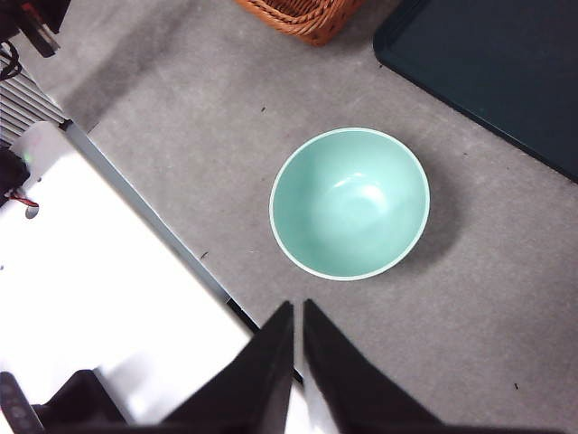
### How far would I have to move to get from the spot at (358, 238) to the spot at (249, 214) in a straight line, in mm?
108 mm.

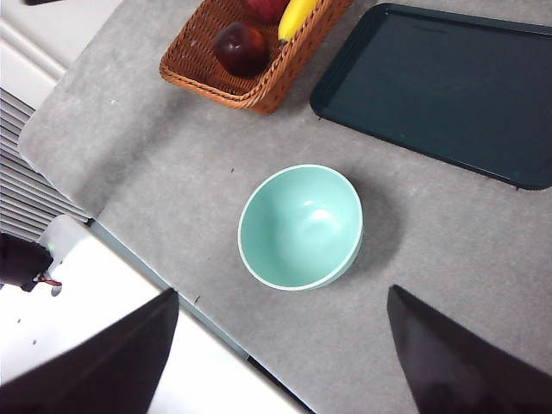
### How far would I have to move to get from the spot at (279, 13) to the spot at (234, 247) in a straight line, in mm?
314 mm.

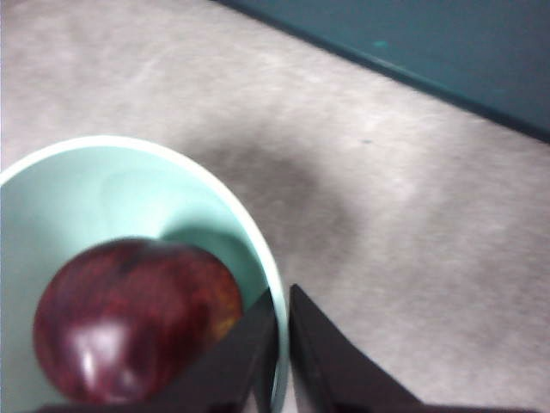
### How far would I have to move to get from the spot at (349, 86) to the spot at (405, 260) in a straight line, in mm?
75 mm.

